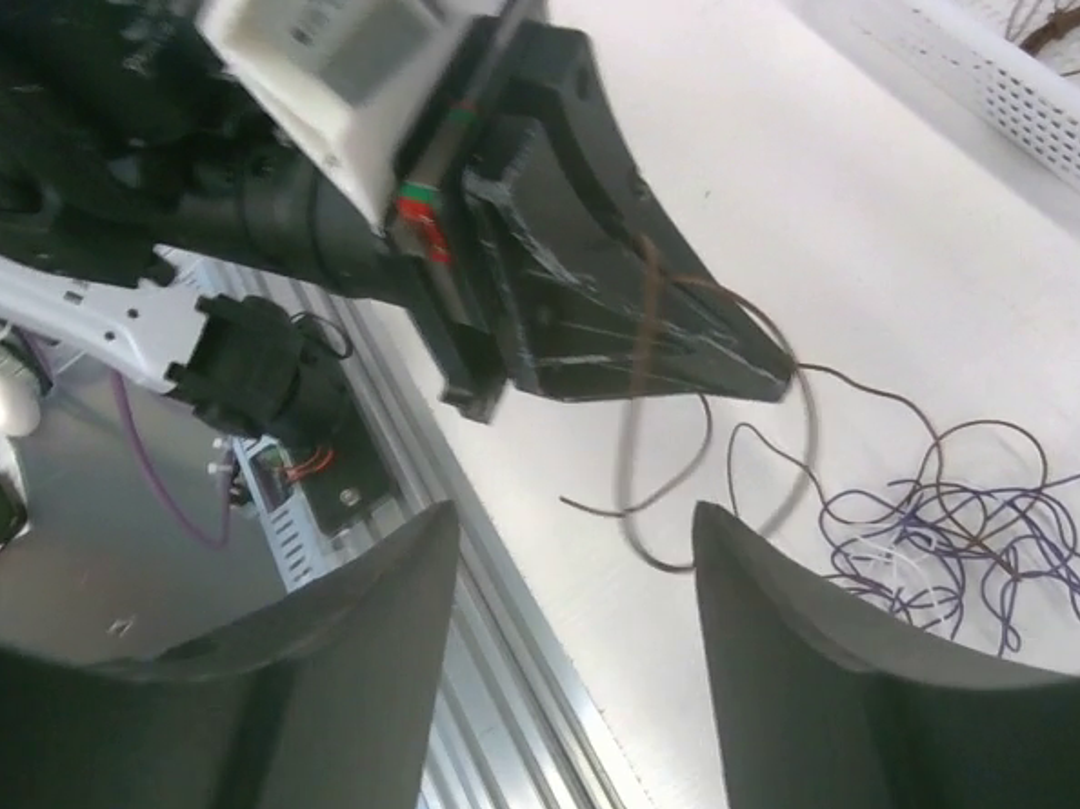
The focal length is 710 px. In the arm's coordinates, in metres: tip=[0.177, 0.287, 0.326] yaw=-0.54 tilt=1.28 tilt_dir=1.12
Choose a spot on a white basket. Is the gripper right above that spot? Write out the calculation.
White basket: at (1060, 119)
Spot straight below the gripper: (733, 661)
Offset right in the picture ≈ 0.217 m
Offset up in the picture ≈ 0.282 m
Picture right, in the arm's axes = (cos(yaw), sin(yaw)) = (cos(-0.54), sin(-0.54)) = (0.858, -0.514)
Picture up, in the arm's axes = (-sin(yaw), cos(yaw)) = (0.514, 0.858)
Move = offset right × picture right + offset up × picture up = 0.217 × (0.858, -0.514) + 0.282 × (0.514, 0.858) = (0.331, 0.130) m
Goal = tip + move = (0.177, 0.287) + (0.331, 0.130) = (0.508, 0.417) m
Distance to move = √(0.331² + 0.130²) = 0.356 m
Lined up (within 0.02 m)? 0.356 ≥ 0.02, so no
